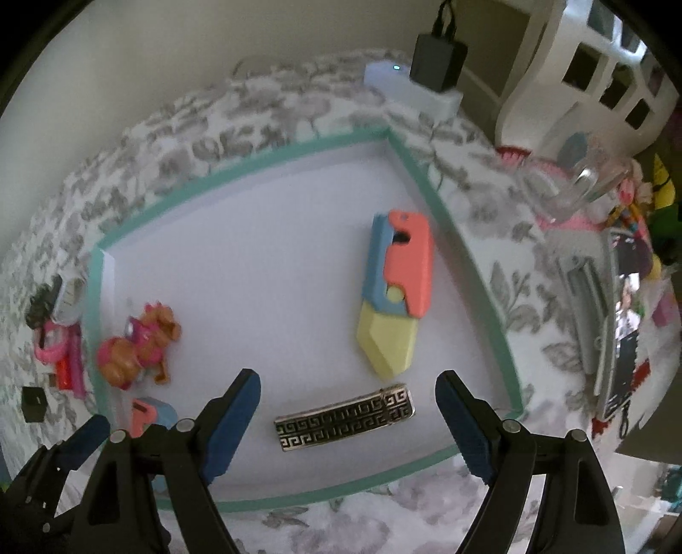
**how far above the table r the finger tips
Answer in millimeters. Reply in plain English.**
I'd estimate 32 millimeters.

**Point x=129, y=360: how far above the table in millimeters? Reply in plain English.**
It's 27 millimeters up.

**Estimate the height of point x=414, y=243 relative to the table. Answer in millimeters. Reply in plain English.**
Its height is 24 millimeters.

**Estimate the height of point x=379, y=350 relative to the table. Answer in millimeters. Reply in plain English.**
Its height is 17 millimeters.

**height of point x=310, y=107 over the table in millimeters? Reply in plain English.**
It's 0 millimeters up.

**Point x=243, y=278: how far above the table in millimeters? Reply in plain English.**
It's 0 millimeters up.

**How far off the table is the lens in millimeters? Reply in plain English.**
It's 166 millimeters up.

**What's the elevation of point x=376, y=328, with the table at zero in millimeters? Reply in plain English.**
It's 18 millimeters up.

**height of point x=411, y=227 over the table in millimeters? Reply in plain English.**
Its height is 23 millimeters.

